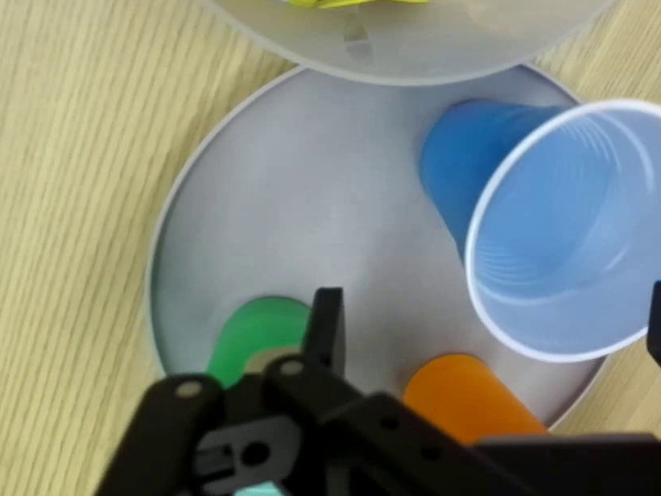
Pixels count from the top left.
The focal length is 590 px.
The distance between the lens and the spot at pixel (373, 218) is 31cm.
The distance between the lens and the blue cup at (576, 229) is 25cm.
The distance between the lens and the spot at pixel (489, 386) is 31cm.
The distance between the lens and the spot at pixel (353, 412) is 9cm.
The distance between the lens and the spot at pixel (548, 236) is 27cm.
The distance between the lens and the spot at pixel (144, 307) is 31cm.
